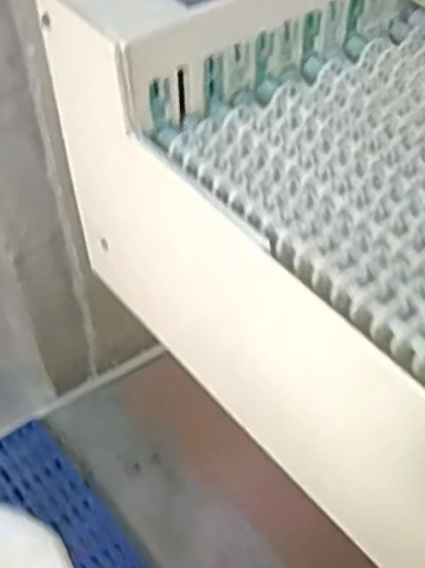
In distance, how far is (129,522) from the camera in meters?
1.526

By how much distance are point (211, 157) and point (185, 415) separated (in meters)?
0.893

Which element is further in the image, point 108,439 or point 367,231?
point 108,439

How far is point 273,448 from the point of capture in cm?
89.5

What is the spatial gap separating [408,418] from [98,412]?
44.64 inches

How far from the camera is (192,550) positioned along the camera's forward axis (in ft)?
4.565

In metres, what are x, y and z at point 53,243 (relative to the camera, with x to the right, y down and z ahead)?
(-0.286, -0.071, 1.403)

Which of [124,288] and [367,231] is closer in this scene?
[367,231]

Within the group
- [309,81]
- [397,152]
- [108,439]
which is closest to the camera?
[397,152]

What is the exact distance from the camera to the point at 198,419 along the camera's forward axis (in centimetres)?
156.6

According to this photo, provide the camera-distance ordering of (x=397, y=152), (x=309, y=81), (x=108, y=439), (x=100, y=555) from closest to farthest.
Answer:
(x=397, y=152) → (x=309, y=81) → (x=100, y=555) → (x=108, y=439)

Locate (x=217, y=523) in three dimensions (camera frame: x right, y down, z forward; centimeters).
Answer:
(1.0, 45.7, 142.7)

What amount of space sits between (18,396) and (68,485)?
0.815 ft

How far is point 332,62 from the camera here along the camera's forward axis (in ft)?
2.988

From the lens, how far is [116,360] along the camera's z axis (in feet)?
5.591

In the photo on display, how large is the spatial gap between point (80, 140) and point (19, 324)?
29.11 inches

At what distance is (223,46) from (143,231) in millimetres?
223

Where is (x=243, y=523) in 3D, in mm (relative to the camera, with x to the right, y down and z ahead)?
(59, 463, 1445)

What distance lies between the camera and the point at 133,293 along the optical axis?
1.039 m

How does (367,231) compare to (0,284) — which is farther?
(0,284)

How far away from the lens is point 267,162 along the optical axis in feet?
2.559

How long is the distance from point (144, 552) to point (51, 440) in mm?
325

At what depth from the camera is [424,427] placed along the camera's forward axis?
60.8 cm
